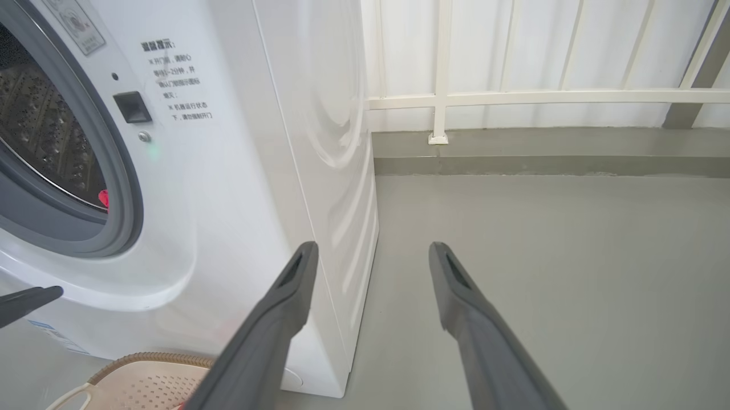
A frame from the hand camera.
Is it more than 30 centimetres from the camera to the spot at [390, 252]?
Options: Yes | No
Yes
